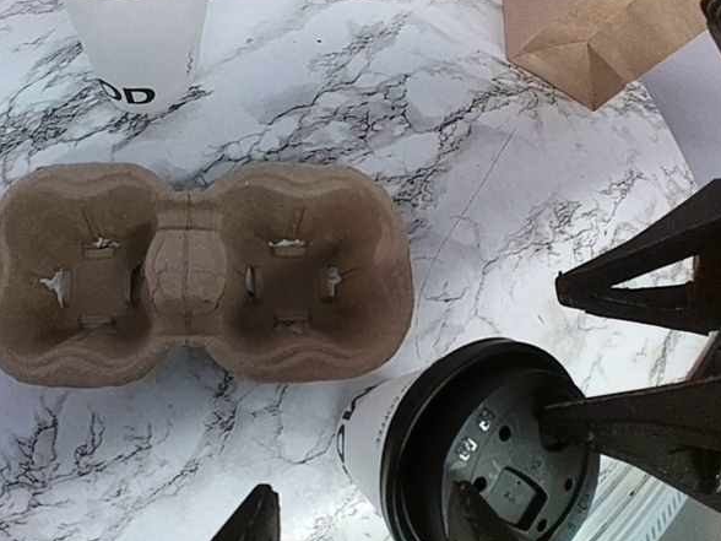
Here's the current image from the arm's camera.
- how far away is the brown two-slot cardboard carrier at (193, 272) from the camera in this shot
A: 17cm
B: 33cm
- A: 17cm
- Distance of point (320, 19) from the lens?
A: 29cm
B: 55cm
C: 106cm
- A: 29cm
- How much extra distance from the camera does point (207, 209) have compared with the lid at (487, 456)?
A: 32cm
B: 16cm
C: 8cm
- C: 8cm
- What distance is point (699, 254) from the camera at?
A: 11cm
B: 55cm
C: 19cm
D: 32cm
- A: 11cm
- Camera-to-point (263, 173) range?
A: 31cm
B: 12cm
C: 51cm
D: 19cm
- D: 19cm
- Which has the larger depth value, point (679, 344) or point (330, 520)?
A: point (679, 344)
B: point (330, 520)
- A: point (679, 344)
